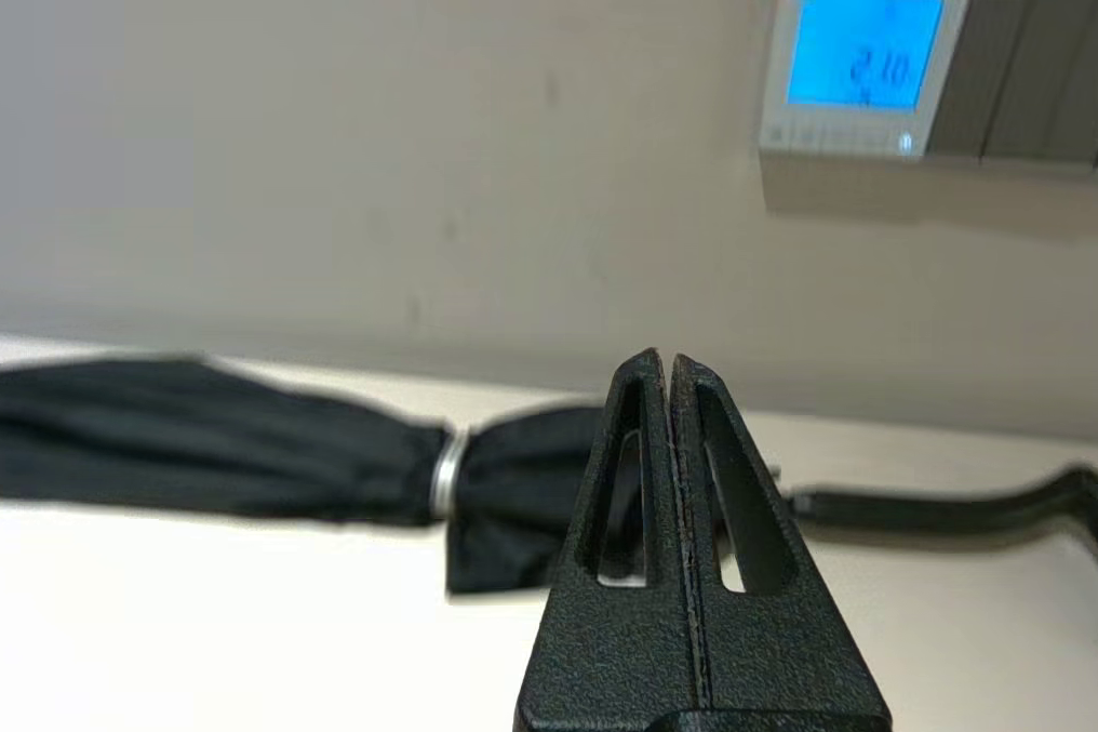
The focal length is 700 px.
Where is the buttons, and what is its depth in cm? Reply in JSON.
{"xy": [835, 138], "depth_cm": 36.4}
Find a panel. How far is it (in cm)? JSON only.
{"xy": [858, 72], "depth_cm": 34.4}
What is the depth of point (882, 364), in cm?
46.3
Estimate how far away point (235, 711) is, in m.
0.302
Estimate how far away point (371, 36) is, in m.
0.385
